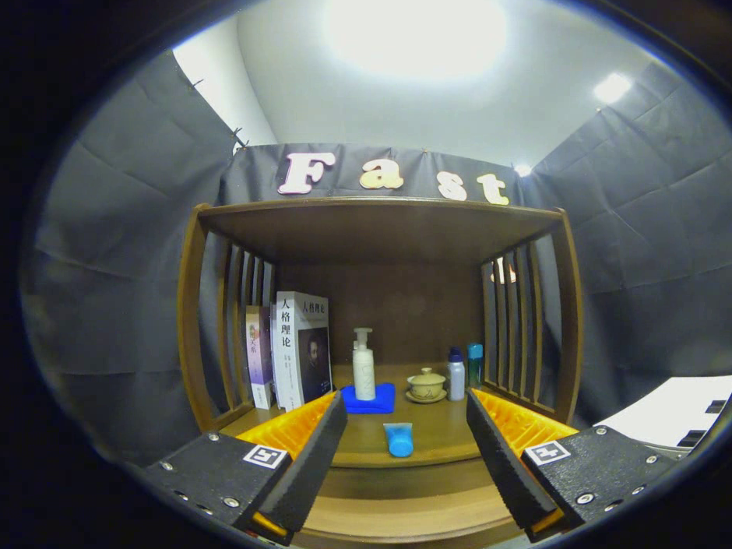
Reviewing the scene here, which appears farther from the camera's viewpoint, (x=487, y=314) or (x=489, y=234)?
(x=487, y=314)

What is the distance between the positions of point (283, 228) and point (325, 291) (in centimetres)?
27.6

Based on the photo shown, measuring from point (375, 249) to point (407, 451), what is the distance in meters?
0.418

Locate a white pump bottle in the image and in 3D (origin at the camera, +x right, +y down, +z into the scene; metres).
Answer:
(364, 374), at (-0.009, 0.230, 0.481)

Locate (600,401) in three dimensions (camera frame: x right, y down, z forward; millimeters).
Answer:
(998, 637, 603)

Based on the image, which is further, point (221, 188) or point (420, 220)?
point (221, 188)

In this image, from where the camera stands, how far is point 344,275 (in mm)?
634

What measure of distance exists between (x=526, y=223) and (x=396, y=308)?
1.253 ft

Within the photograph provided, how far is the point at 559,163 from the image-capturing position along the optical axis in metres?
0.975

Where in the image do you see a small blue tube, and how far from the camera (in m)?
(399, 440), 0.268 m

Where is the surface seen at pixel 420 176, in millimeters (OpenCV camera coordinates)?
(293, -657, 1356)

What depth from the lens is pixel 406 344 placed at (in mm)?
597

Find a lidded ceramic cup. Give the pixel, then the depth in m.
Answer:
(427,384), 0.455 m

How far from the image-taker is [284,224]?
367 mm

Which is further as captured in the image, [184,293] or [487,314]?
[487,314]

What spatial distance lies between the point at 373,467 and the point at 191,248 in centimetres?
40.7

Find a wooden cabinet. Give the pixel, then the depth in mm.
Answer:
(380,230), 402 mm

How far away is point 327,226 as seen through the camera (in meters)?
0.384

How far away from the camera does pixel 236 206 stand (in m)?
0.307

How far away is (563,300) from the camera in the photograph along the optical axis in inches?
11.36

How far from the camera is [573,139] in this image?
0.834 m
